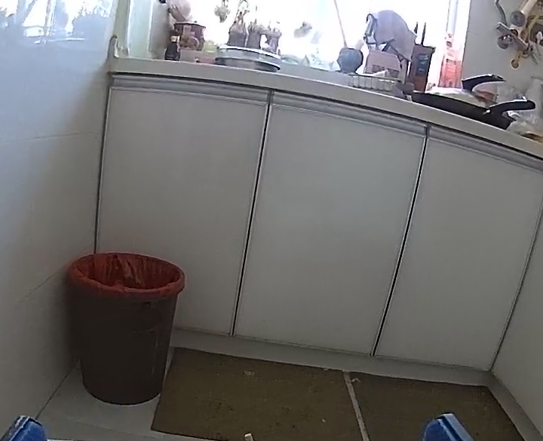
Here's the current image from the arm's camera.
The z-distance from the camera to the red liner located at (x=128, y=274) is 43.8 inches.
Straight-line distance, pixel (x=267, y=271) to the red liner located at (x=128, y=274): 14.0 inches.
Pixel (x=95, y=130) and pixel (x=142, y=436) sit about 28.0 inches from each other.
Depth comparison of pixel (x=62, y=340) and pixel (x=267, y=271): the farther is pixel (x=267, y=271).
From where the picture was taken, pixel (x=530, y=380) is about 42.2 inches away.
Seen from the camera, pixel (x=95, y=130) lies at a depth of 41.3 inches.
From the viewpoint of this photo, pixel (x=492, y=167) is 45.1 inches away.
